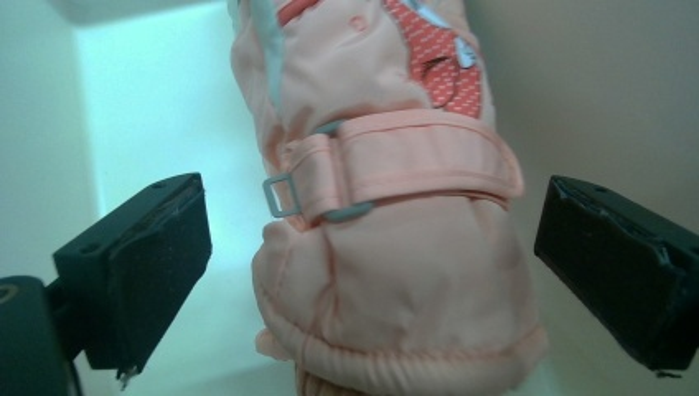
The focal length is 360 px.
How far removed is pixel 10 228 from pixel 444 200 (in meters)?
0.200

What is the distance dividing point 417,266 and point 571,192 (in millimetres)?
40

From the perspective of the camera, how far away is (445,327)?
0.081 meters

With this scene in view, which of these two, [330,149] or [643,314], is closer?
[643,314]

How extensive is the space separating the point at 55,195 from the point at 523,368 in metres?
0.212

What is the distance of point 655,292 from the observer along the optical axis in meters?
0.065

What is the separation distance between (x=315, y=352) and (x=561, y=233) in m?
0.067

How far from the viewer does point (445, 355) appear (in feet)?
0.263

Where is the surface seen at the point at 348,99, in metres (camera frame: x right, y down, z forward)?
(0.000, -0.025, 0.091)

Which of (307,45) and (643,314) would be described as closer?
(643,314)

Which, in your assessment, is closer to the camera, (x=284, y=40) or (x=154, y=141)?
(x=284, y=40)

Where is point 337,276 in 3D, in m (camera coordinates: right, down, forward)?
(-0.003, 0.019, 0.086)

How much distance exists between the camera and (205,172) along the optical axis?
0.185 meters

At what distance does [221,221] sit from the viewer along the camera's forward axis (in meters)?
0.180

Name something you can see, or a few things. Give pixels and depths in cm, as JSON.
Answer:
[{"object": "pale pink padded glove", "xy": [388, 149], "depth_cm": 8.7}]

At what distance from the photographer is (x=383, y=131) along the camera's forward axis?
0.291 feet

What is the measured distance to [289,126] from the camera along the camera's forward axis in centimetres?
9.6

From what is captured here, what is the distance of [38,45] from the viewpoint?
0.590 feet
